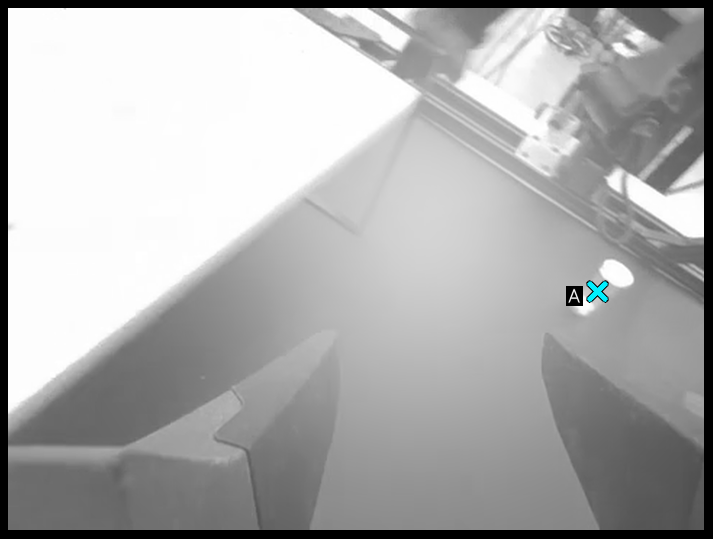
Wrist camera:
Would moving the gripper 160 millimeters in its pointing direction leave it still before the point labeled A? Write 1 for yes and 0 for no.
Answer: 1
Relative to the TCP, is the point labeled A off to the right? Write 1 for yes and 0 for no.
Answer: 1
